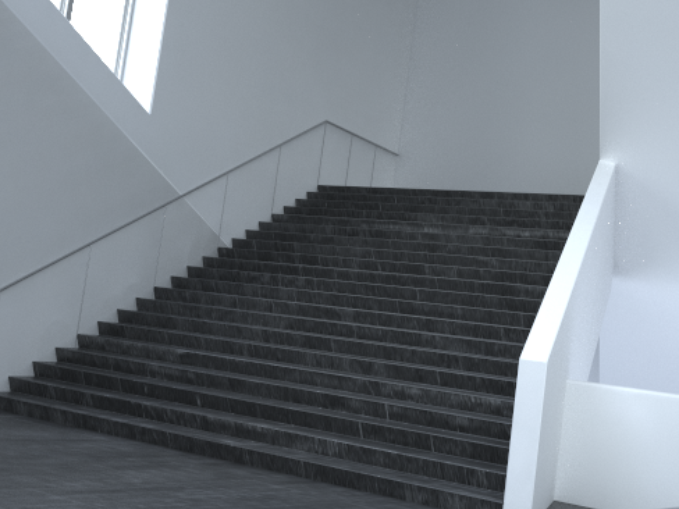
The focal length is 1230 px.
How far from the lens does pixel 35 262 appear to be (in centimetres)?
1442

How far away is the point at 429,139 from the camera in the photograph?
77.3 feet

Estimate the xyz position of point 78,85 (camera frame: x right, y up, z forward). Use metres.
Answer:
(-3.06, 2.00, 14.76)

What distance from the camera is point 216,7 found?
1735cm

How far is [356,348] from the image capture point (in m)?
13.5

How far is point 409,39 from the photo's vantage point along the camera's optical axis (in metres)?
24.0

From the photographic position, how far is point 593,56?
2143cm

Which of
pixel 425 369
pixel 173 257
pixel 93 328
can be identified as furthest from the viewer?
pixel 173 257

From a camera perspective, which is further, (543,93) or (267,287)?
(543,93)

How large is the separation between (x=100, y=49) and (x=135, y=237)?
8.06 feet

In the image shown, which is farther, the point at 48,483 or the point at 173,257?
the point at 173,257

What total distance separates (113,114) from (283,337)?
3652 millimetres

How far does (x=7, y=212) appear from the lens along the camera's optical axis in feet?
45.6

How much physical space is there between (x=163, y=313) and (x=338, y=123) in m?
6.52

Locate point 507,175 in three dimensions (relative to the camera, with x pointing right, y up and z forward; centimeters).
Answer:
(306, 143, 2231)

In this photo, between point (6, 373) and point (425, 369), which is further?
point (6, 373)

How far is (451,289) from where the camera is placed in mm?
14971

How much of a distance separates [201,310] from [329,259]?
2.03 meters

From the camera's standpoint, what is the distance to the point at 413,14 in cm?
2407

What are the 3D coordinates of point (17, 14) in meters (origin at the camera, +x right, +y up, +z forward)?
(-3.49, 2.62, 13.65)

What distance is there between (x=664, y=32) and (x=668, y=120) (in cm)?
130

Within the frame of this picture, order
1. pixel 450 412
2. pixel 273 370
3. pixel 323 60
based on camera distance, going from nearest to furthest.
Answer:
pixel 450 412 → pixel 273 370 → pixel 323 60

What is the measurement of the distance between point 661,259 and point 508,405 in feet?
17.8
